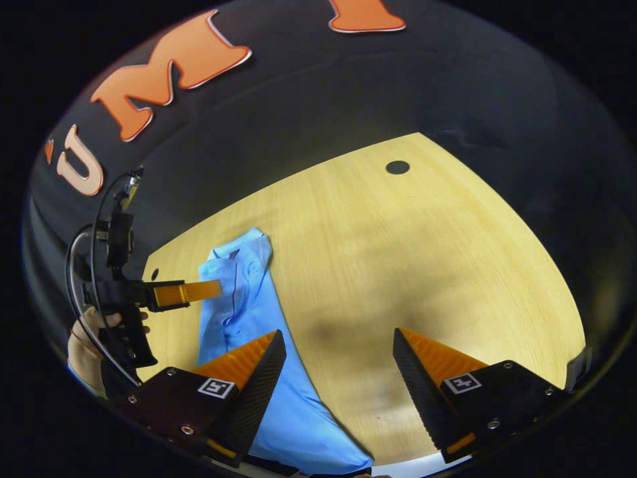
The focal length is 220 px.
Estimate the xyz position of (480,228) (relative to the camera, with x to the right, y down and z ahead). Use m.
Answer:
(0.254, -0.021, 0.266)

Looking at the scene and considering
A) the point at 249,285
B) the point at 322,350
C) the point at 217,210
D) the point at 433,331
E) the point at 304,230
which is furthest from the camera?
the point at 217,210

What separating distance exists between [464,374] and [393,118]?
1.882ft

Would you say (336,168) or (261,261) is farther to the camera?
(336,168)

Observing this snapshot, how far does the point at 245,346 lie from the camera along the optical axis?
117 millimetres

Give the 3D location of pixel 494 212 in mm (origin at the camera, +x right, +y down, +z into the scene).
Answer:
(297, -55, 267)

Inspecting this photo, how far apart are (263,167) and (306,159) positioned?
11.9cm

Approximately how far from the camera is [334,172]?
1.677ft

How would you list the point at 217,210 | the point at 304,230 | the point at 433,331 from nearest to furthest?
the point at 433,331
the point at 304,230
the point at 217,210

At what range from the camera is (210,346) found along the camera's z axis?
0.302 m

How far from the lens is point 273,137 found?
17.31 inches

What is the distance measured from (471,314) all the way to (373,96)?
507 millimetres

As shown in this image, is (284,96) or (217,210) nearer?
(284,96)

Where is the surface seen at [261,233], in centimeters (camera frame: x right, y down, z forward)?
(-12.7, -1.4, 45.7)

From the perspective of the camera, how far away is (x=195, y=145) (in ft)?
1.289

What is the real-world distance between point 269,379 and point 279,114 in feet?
1.622

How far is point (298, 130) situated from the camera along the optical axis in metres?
0.437

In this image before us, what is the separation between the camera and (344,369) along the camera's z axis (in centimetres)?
22.3

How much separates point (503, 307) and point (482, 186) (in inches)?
10.35

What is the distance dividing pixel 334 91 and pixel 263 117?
0.541ft

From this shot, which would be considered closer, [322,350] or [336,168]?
[322,350]

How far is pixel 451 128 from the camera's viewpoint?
0.439 m

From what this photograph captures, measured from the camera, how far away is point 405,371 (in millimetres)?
98
